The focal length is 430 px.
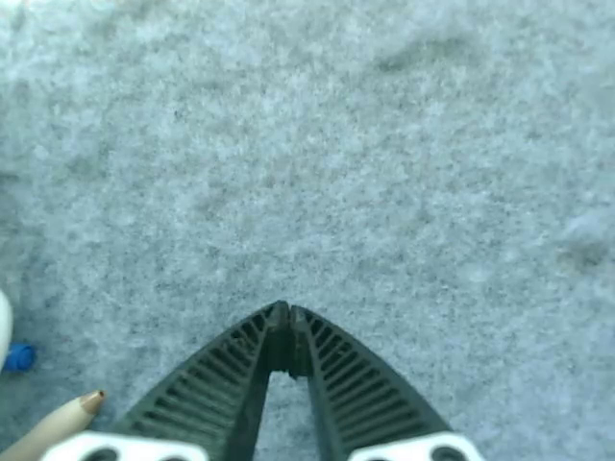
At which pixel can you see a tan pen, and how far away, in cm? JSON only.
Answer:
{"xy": [57, 426], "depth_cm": 13.1}

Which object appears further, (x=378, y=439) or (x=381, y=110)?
(x=381, y=110)

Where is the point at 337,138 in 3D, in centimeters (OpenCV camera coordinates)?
(0.7, -3.1, 14.7)

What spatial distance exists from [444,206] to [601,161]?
51 millimetres

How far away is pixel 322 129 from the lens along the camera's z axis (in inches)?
5.81

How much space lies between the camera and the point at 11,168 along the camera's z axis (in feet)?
0.510

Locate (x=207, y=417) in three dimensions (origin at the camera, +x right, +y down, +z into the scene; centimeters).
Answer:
(-2.2, 3.6, 8.4)

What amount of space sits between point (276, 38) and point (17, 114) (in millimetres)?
99

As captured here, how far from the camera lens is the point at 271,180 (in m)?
0.146

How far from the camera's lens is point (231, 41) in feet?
0.511

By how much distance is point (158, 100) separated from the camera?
155 millimetres

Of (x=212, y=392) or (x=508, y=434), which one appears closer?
(x=212, y=392)

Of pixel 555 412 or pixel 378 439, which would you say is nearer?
pixel 378 439

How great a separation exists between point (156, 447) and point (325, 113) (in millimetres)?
112

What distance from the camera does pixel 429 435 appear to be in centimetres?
8.1

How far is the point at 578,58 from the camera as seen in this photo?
144 mm

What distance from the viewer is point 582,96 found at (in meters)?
0.142

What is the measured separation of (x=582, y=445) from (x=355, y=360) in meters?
0.079
